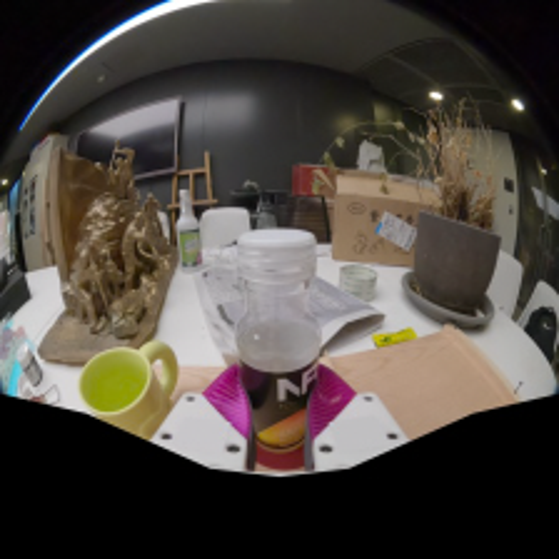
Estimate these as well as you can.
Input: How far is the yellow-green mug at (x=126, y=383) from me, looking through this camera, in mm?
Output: 153
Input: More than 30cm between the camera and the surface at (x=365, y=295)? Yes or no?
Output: Yes.
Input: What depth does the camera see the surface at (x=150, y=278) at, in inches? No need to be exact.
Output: 16
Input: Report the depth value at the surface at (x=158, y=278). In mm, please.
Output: 425
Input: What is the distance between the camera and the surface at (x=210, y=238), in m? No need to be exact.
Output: 1.46
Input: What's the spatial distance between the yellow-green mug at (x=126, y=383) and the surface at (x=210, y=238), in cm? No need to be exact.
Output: 140
